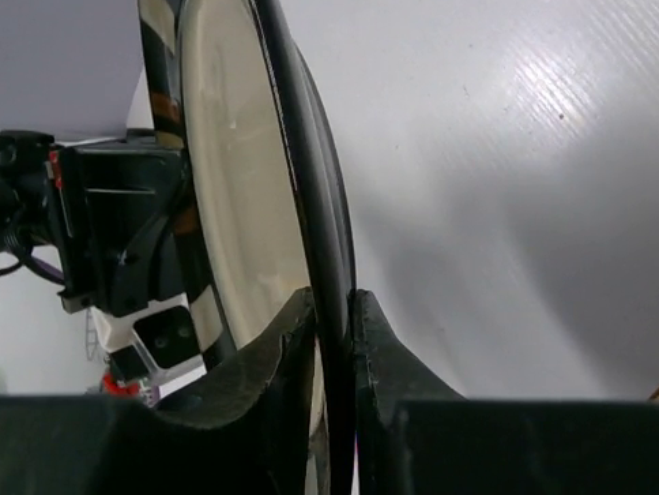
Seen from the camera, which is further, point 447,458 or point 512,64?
point 512,64

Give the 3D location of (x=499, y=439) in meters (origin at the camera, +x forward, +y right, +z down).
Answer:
(0.032, 0.010, 0.012)

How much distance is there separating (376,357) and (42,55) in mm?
835

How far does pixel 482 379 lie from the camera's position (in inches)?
15.13

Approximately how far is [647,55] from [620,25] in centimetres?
2.4

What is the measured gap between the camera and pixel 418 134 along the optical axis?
409 mm

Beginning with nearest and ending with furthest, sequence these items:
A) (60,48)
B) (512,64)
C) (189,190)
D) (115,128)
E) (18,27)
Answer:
(189,190), (512,64), (18,27), (60,48), (115,128)

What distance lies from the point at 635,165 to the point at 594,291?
7.7 centimetres

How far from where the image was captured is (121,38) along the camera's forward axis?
2.575ft

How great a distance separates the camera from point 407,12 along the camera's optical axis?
1.331 feet

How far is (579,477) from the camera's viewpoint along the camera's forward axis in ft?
0.10

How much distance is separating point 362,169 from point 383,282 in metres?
0.10

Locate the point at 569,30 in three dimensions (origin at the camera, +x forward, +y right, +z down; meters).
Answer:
(0.306, 0.143, -0.129)

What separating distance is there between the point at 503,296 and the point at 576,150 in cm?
10.9

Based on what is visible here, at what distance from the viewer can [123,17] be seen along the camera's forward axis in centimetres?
75.6

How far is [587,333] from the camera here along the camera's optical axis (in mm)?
318

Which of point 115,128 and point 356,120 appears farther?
point 115,128

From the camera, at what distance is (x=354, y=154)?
0.47 meters

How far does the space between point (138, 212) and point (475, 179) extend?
8.78 inches

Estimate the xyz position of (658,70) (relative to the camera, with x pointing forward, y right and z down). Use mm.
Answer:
(271, 175, -94)

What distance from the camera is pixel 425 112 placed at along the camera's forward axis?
40.2cm

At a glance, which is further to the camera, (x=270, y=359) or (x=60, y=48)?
(x=60, y=48)

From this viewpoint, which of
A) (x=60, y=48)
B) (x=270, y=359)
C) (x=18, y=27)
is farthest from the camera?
(x=60, y=48)
